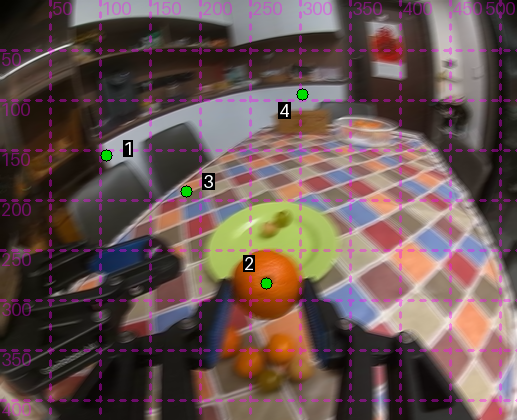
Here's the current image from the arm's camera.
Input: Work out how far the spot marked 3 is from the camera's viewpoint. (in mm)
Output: 611 mm
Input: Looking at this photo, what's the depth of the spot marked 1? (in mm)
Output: 815 mm
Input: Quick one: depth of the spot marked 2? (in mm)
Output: 104 mm
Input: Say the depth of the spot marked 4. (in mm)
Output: 1724 mm
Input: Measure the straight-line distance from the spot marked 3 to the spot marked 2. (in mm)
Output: 560 mm
